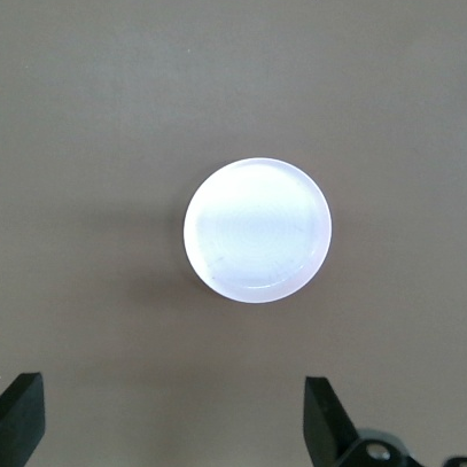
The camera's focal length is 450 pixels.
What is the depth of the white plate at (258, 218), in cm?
56.6
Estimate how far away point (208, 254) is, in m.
0.567
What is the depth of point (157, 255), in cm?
57.4
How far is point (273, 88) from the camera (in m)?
0.543
